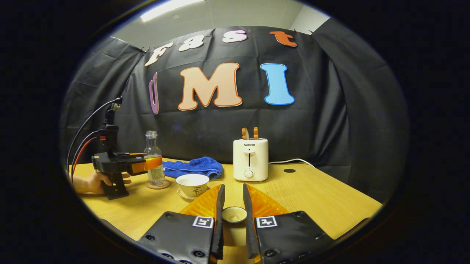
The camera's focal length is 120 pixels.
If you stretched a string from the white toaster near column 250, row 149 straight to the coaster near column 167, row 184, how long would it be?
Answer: Roughly 326 mm.
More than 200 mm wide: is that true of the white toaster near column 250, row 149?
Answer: Nope.
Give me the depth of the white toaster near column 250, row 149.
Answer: Roughly 385 mm.
